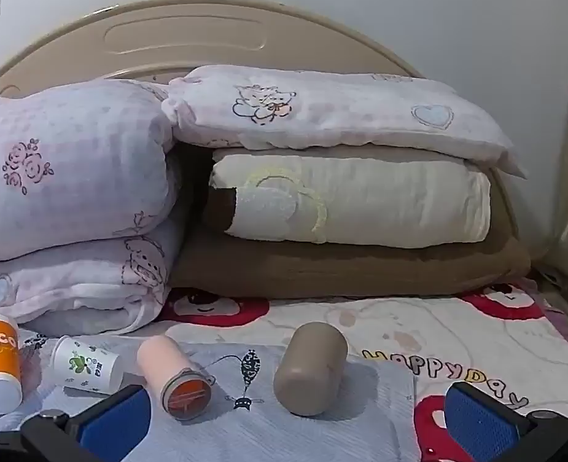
Prompt: Which lies at a shorter distance from the camera: the point at (420,21) or the point at (287,236)?
Response: the point at (287,236)

Prompt: what depth is the point at (408,309) at
Response: approximately 30.1 in

Prompt: Tell me if the point at (104,319) is farther away than the point at (389,273).
Response: no

Prompt: Give me the depth of the point at (156,189).
Response: approximately 25.6 in

Prompt: Distance from camera to the point at (394,319): does it exceed 10 in?
Response: yes

Prompt: How much is the distance from the point at (389,273) to the point at (287,236)?
Response: approximately 7.5 in

